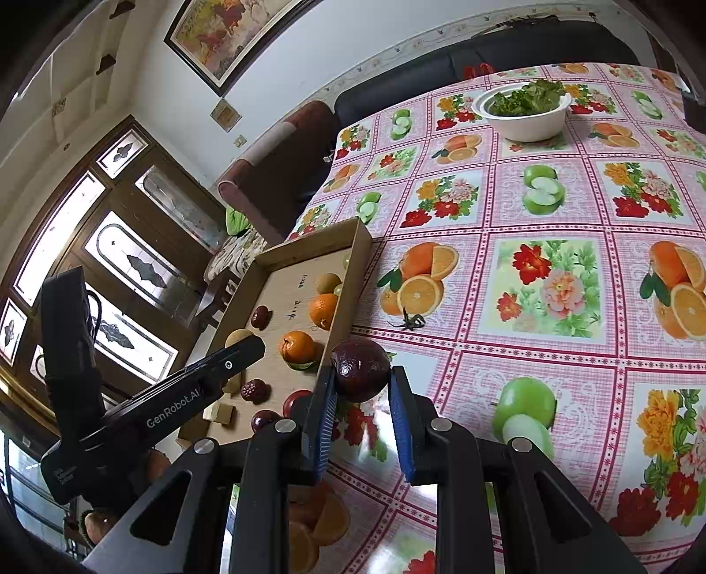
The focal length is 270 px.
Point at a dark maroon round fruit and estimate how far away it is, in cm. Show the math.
Position in the image: (361, 363)
Endpoints: (356, 338), (367, 400)
Span in the image = √((367 - 356)² + (400 - 338)²) = 63 px
Physical span ≈ 2.9 cm
Distance from the camera = focal length × physical span / span in the image = 270 × 2.9 / 63 = 12.4 cm
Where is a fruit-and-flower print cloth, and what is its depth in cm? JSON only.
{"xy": [550, 264], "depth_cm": 17.6}
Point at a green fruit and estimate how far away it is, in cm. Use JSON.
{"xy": [525, 395], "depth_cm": 14.1}
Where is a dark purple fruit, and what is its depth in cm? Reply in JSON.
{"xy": [256, 391], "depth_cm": 25.4}
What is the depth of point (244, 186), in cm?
118.5
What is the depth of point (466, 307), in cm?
20.4
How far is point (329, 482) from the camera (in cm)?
17.6
